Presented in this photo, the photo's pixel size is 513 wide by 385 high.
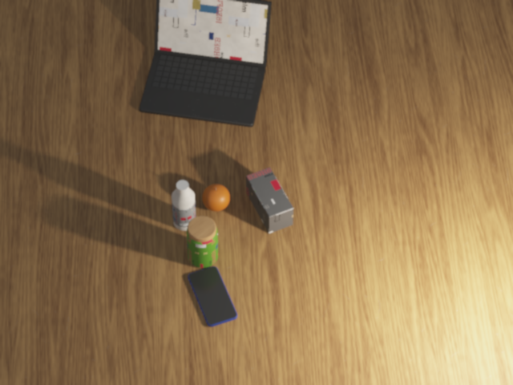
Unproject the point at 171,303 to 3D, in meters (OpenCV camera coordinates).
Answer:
(-0.200, 0.262, 3.489)

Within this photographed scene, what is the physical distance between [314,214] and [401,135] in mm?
336

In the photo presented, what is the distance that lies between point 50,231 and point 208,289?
426 mm

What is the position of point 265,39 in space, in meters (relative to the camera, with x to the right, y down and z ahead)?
(0.024, -0.400, 3.865)

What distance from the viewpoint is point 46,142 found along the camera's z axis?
3.769 m

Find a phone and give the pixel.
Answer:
(212, 296)

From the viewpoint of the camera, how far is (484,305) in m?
3.489

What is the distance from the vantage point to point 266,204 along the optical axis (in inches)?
140.52

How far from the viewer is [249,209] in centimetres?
364.9

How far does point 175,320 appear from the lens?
3462 mm

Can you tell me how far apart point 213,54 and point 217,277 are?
0.688 metres

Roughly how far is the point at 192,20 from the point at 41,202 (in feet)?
2.087

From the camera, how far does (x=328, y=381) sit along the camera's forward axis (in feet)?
11.055

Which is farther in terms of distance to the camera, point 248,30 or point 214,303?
point 248,30

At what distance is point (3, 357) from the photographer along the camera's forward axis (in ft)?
11.162

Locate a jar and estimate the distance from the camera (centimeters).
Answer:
[202, 241], 345.6 centimeters

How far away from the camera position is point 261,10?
3.825m

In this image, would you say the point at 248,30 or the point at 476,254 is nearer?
the point at 476,254

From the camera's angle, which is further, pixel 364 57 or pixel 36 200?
pixel 364 57
